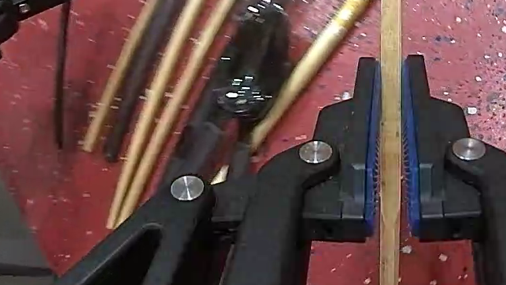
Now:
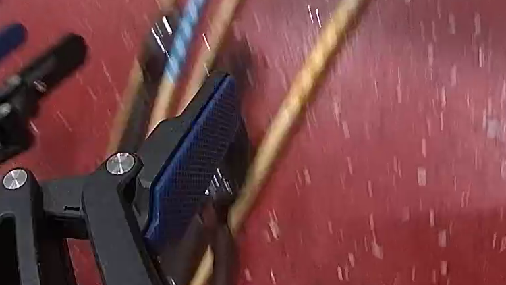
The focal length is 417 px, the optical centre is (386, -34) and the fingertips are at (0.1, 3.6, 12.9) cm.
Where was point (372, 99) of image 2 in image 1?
[428, 21]
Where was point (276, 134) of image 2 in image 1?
[319, 47]
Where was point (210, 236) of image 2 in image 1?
[228, 153]
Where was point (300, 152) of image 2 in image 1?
[342, 69]
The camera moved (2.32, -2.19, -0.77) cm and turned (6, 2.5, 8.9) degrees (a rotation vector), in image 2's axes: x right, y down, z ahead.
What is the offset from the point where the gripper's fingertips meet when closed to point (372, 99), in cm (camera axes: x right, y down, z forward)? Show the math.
Match in image 1: (428, 21)
Lens distortion: small
Corrected for the turn = (428, 21) rotated by (-6, -2.5, -8.9) degrees = (422, 60)
Disparity in x = 422 - 372 = 50 px
Pixels from centre = 422 - 386 = 36 px
Depth = (focal length * move right - pixels from centre * move ahead) / disparity = (417 * 2.32 - 36 * (-0.77)) / 50 = (967.44 - (-27.72)) / 50 = 995.16 / 50 = 19.9 cm
Right of the camera: about -0.7 cm
Down from the camera: about 6.6 cm
From the fingertips = (right, down, depth) - fingertips = (-0.7, 6.6, 19.9) - (0.1, 3.6, 12.9) = (-0.8, 3.0, 7.0) cm
If I closed now, would that point be between the fingertips? no
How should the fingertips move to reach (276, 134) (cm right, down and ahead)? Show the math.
Match in image 1: (319, 47)
Lens distortion: too large to triangulate
Depth: about 19.1 cm
Right of the camera: about -5.5 cm
Down from the camera: about 8.4 cm
From the fingertips = (right, down, depth) - fingertips = (-5.5, 8.4, 19.1) - (0.1, 3.6, 12.9) = (-5.6, 4.8, 6.2) cm
If I closed now, would that point be between the fingertips? no
